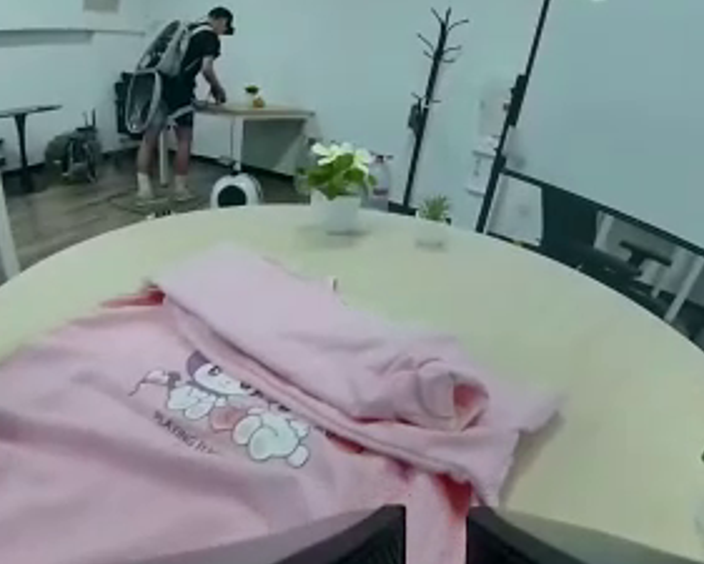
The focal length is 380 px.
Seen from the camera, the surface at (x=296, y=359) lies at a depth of 0.34m.
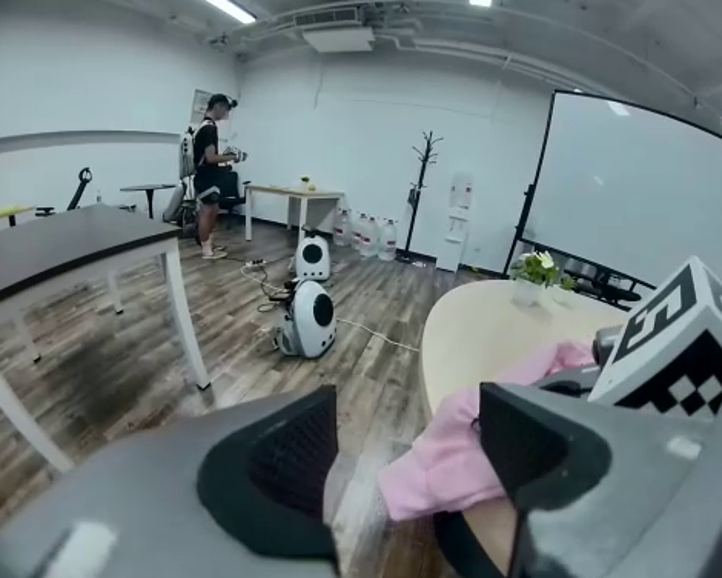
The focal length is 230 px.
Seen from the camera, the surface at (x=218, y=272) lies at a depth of 2.13m.
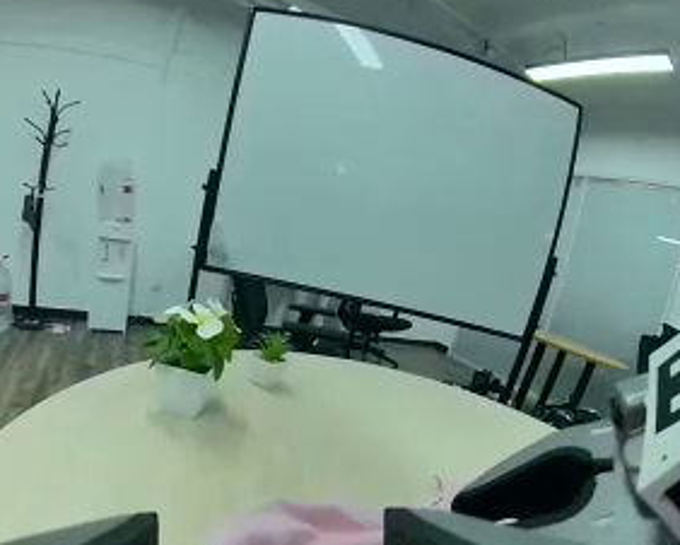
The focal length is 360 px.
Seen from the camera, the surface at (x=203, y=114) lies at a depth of 2.75m.
